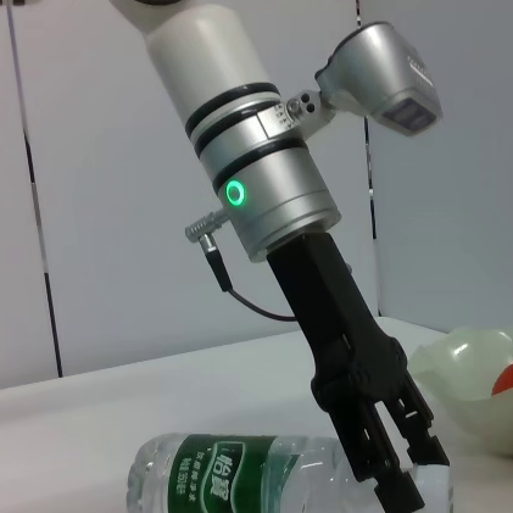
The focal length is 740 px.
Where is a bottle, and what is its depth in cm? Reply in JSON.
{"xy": [201, 490], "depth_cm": 39.1}
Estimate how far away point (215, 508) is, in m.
0.387
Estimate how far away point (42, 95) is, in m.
0.803
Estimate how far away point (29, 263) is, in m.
0.815
